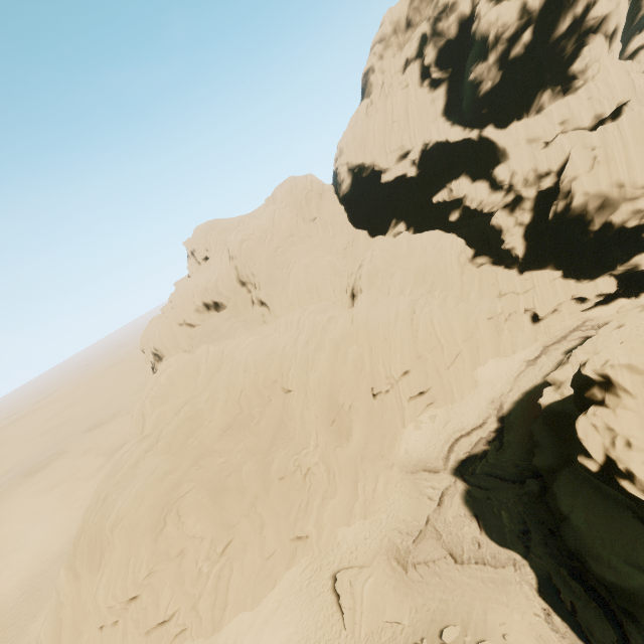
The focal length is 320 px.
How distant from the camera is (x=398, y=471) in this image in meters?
27.9

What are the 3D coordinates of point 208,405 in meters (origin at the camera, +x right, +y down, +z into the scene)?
(-10.51, 7.71, 29.89)

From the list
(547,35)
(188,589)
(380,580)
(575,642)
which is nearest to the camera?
(575,642)

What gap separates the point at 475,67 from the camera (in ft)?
110

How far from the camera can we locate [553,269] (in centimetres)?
3497

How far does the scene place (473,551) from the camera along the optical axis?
66.4ft

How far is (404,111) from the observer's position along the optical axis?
43.2 meters

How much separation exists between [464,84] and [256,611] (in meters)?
53.8

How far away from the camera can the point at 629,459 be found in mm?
12656

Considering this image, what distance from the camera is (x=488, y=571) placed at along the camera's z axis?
62.5 feet

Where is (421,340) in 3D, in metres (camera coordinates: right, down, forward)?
(9.52, 1.79, 30.92)

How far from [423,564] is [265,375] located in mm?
18979

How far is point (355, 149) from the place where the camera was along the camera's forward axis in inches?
1853

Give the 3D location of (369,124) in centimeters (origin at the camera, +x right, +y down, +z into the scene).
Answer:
(694, -2871, 4675)

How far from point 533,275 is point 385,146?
83.7 feet

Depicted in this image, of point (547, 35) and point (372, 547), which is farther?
point (547, 35)

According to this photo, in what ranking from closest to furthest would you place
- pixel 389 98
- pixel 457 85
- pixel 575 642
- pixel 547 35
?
1. pixel 575 642
2. pixel 547 35
3. pixel 457 85
4. pixel 389 98

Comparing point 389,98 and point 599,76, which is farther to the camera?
point 389,98

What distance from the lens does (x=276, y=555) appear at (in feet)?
82.0

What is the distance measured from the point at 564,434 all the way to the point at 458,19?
144 feet

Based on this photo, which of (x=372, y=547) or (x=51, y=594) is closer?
(x=372, y=547)

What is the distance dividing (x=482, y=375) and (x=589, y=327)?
1182 cm

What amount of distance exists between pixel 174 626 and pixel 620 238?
49149mm
